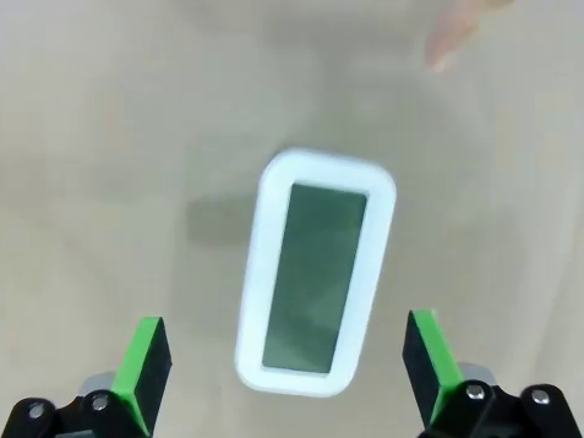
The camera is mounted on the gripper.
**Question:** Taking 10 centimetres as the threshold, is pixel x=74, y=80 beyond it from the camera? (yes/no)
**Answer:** Yes.

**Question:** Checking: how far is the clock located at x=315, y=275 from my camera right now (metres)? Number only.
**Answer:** 0.237

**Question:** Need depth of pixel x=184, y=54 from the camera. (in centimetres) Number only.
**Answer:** 25.0

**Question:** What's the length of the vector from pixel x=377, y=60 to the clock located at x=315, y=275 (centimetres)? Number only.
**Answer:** 13.2

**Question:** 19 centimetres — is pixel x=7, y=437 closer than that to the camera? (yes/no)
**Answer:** Yes.

